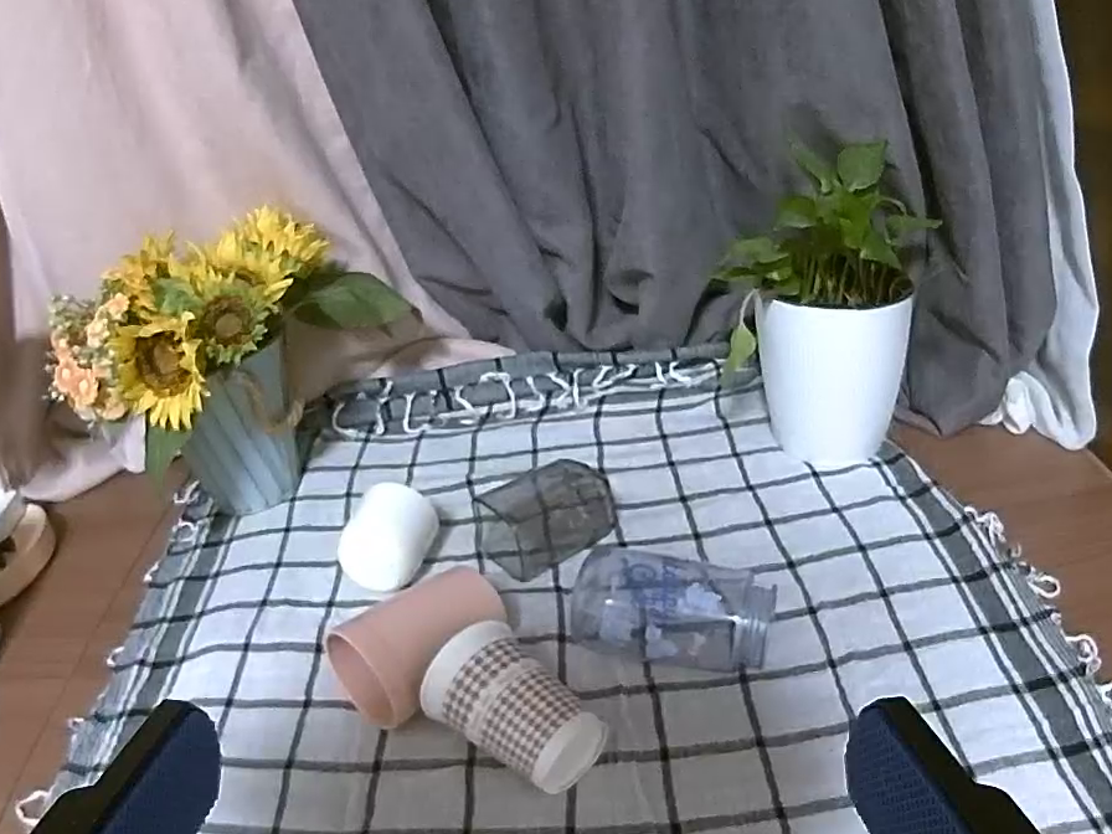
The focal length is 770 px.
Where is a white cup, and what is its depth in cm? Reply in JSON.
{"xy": [387, 534], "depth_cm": 56.4}
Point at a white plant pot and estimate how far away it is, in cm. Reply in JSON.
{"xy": [835, 377], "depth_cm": 58.4}
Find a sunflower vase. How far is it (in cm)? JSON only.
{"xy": [235, 426], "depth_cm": 65.1}
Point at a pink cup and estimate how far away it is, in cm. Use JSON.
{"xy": [412, 642], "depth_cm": 44.7}
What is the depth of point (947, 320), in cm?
62.5
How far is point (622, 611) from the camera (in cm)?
45.2
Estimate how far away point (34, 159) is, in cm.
60.1
